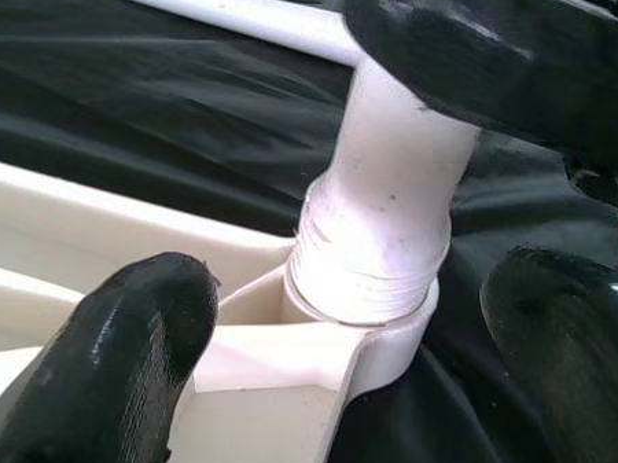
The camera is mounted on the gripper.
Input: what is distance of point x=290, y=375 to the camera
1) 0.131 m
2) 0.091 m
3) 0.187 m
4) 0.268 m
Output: 3
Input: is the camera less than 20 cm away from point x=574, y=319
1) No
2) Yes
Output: 2
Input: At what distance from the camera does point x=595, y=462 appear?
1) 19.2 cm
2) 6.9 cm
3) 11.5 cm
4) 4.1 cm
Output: 2
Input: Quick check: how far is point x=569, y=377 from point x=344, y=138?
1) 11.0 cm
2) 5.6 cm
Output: 1
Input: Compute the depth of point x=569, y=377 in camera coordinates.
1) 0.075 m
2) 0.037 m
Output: 1
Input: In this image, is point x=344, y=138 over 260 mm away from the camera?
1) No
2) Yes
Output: 1
